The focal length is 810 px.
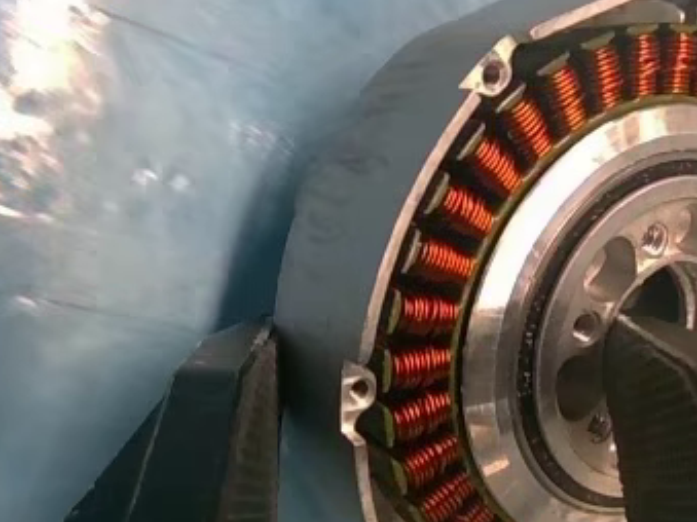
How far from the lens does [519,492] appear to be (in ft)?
0.336

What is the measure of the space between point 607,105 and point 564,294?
0.023 meters

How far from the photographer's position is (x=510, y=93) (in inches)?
3.66

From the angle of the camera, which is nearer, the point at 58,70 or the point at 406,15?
the point at 58,70

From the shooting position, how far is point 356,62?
0.124 metres

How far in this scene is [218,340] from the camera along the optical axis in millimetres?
93

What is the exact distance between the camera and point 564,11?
93 mm

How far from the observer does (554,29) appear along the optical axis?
0.092 meters

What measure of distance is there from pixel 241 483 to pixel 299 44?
2.71 inches

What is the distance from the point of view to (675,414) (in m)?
0.080

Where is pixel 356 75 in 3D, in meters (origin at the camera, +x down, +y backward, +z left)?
(-0.028, -0.124, -0.001)

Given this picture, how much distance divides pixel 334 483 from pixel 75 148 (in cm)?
5.3

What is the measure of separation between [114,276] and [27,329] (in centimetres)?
1.2

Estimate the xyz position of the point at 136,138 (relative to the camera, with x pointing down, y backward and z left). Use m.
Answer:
(-0.016, -0.107, 0.028)

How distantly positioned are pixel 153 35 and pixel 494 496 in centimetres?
7.4

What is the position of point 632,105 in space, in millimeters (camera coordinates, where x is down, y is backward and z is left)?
(-19, -99, -35)

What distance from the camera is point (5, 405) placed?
98 mm

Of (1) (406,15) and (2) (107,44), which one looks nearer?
(2) (107,44)

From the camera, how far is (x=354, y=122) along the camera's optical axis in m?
0.101

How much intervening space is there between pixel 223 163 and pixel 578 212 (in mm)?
48
